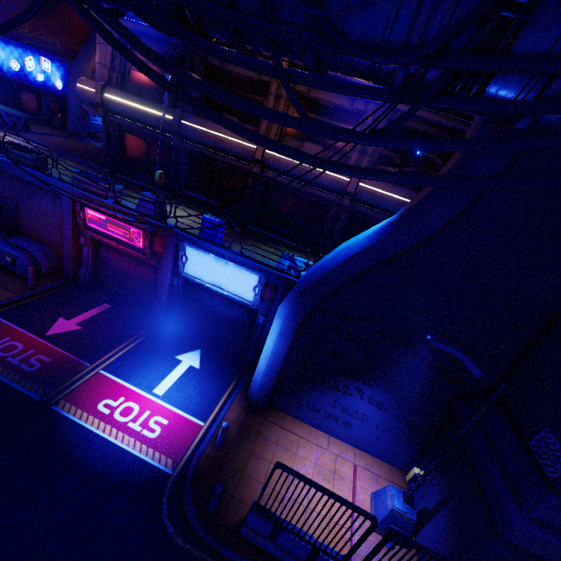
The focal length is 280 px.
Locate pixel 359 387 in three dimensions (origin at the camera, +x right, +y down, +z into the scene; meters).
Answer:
(2.71, 3.63, 9.57)

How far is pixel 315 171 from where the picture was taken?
14086mm

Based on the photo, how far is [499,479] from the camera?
20.4 feet

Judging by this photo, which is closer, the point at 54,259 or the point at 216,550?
the point at 216,550

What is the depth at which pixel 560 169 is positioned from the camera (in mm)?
6289

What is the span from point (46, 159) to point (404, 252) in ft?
54.9

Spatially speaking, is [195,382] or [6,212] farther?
[6,212]

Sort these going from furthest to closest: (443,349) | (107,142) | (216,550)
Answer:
(107,142) > (216,550) > (443,349)

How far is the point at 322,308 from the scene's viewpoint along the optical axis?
900cm

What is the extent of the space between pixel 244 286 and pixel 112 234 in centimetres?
640

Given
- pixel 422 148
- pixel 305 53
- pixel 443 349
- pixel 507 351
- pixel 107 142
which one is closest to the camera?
pixel 422 148

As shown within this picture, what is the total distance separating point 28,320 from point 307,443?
11960 mm

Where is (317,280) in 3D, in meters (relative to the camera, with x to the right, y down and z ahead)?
(1.12, 0.01, 8.40)

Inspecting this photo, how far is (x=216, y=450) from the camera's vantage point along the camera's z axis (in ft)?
29.1

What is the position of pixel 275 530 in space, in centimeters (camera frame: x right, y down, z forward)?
(-12, 610, 683)

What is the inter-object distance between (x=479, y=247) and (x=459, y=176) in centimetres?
394

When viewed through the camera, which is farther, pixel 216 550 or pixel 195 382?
pixel 195 382

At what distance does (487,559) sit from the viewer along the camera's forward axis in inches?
242

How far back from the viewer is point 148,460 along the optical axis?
818 cm

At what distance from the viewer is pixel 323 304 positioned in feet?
29.3

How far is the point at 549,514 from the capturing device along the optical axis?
5.54 metres

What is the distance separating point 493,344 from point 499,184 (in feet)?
18.9

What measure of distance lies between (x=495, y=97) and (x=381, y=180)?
203 centimetres
